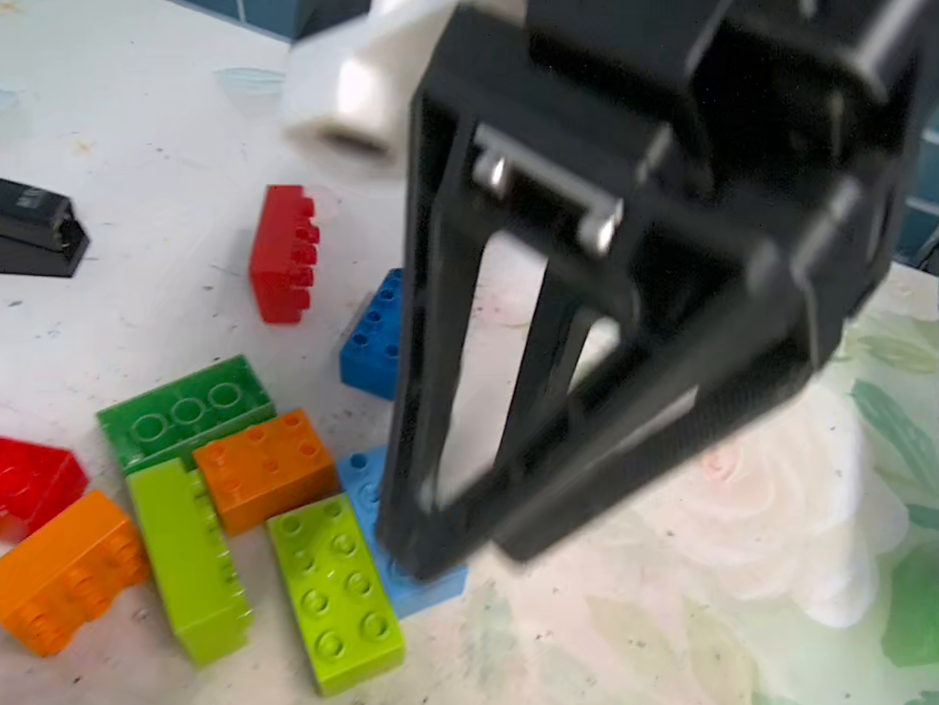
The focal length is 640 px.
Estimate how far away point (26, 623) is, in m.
0.207
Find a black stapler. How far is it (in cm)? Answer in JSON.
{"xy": [5, 228], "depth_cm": 30.8}
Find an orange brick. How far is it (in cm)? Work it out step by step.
Position in the image: (55, 582)
Opposite edges: (32, 533), (98, 616)
Apparent size = √((98 − 32)² + (616 − 533)²) = 106 px
Actual size ≈ 3.5 cm
Depth = focal length × actual size / apparent size = 640 × 3.5 / 106 = 21.1 cm
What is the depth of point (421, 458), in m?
0.130
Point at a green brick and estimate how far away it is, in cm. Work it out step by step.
Position in the image: (348, 626)
Opposite edges: (308, 506), (366, 679)
Apparent size = √((366 − 308)² + (679 − 506)²) = 182 px
Actual size ≈ 6.3 cm
Depth = focal length × actual size / apparent size = 640 × 6.3 / 182 = 22.2 cm
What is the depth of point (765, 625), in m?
0.262
